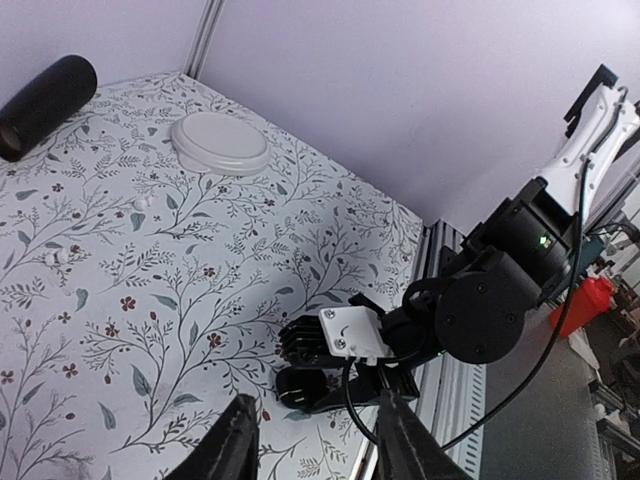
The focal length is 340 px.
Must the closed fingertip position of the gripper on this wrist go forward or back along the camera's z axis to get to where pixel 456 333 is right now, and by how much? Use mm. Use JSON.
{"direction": "forward", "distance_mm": 95}

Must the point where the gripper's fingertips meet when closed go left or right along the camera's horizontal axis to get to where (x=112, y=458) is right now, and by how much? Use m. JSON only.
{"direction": "left", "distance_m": 0.162}

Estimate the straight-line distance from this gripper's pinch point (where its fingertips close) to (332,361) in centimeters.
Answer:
13.9

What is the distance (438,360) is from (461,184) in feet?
1.378

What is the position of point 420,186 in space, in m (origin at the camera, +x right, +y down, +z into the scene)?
(0.233, -0.110, 0.741)

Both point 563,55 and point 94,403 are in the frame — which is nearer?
point 94,403

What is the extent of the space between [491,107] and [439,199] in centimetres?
23.9

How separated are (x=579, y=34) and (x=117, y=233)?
0.853 m

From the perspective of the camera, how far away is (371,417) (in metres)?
0.329

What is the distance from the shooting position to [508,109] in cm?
58.7

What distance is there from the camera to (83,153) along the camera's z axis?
412 millimetres

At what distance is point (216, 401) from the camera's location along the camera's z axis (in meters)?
0.276

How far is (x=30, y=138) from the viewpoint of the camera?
0.334 meters

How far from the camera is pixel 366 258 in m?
0.530

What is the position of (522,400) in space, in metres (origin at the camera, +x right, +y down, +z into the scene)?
(0.332, 0.267, 0.439)

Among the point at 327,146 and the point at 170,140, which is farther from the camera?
the point at 327,146

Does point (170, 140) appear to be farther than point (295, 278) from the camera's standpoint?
Yes

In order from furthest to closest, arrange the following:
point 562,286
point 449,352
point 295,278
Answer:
point 562,286, point 295,278, point 449,352

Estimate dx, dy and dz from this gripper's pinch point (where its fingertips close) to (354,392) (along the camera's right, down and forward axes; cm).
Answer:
(3.0, 7.7, 16.6)

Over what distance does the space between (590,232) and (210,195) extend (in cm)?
79.3

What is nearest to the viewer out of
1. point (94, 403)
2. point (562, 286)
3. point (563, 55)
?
point (94, 403)

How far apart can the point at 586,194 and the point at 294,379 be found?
32.1cm

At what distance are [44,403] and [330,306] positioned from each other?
33.8 cm

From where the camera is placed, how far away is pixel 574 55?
476 millimetres

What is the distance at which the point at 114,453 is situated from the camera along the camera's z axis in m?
0.200

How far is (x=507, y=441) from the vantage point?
367 millimetres

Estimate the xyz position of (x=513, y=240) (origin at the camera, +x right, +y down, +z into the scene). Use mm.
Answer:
(157, 4, 243)
